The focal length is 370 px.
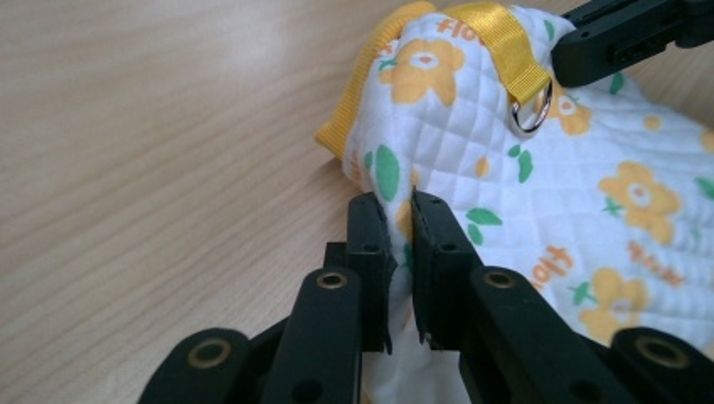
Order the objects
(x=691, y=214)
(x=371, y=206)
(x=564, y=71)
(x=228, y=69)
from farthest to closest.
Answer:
(x=228, y=69) > (x=564, y=71) > (x=691, y=214) > (x=371, y=206)

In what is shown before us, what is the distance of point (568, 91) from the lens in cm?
14.9

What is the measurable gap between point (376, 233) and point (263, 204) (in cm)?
9.4

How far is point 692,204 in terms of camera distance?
113mm

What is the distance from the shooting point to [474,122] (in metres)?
0.100

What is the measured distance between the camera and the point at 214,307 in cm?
13.6

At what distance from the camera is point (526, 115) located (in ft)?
0.383

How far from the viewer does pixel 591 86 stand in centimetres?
15.7

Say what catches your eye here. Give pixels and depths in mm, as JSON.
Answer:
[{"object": "quilted flowered garment", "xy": [575, 169], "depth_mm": 119}]

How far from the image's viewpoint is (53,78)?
0.587ft

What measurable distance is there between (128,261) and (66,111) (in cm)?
8.8

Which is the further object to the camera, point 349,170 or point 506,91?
point 349,170

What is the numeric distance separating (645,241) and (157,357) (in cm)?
15.7

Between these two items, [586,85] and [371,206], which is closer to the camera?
[371,206]

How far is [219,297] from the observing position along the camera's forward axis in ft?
0.452

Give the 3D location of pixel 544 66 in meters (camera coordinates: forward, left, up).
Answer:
(0.133, -0.070, 0.050)

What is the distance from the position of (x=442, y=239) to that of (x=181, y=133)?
147 millimetres

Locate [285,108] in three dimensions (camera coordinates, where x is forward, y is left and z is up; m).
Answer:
(0.193, 0.037, 0.049)
